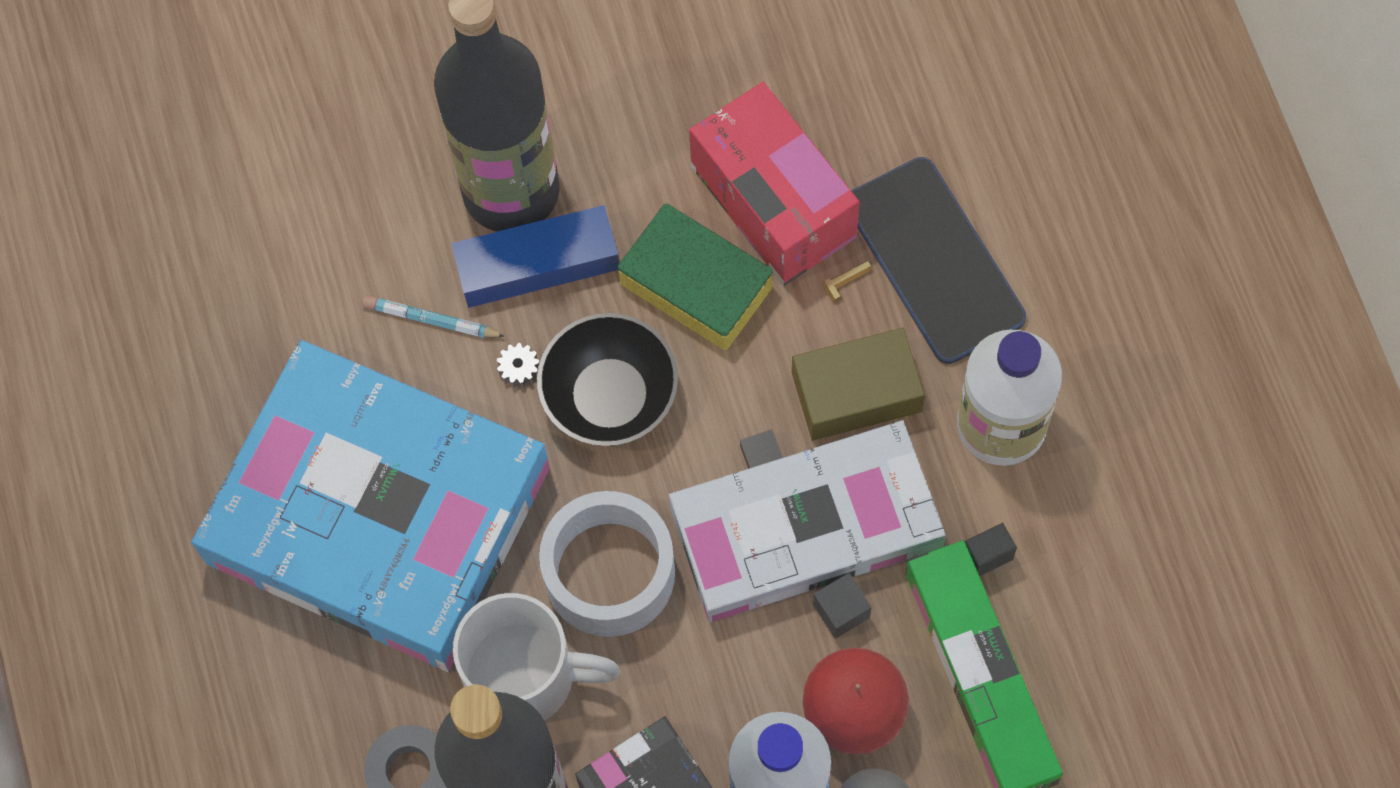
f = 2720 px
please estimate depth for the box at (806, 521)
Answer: 1.97 m.
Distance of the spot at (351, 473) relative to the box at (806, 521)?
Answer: 0.33 m.
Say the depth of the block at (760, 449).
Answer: 2.01 m.
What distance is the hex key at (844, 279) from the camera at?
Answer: 2.06 m.
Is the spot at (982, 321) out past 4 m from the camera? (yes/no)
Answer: No.
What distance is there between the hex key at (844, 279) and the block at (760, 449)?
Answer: 0.15 m.
